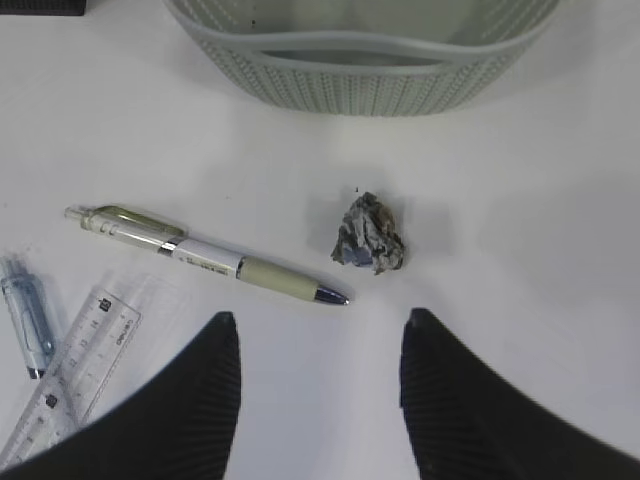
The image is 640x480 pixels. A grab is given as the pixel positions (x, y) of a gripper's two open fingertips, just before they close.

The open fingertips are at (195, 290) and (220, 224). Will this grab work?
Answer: Yes

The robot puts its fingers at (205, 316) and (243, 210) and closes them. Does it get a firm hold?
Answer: Yes

